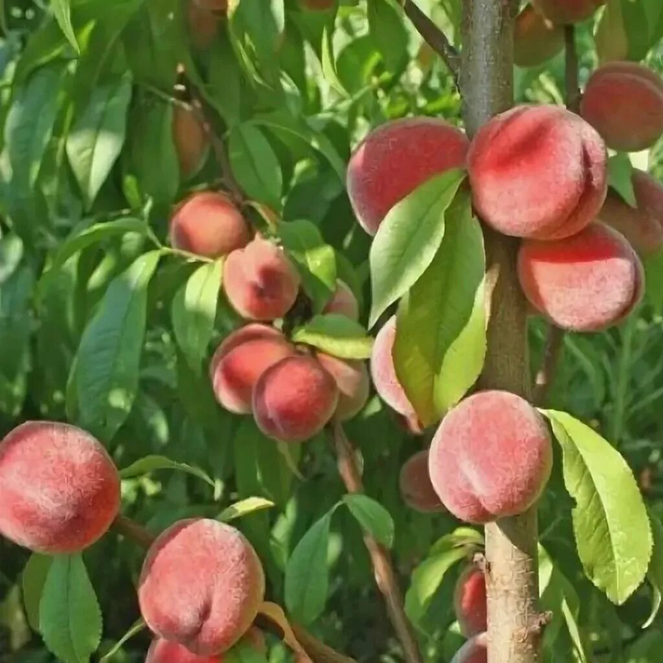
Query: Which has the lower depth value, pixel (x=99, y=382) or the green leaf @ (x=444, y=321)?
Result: the green leaf @ (x=444, y=321)
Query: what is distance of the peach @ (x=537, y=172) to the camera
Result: 75.8 centimetres
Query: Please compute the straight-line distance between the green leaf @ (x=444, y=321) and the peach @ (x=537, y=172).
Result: 8.2 centimetres
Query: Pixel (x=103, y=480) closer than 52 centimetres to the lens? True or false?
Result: false
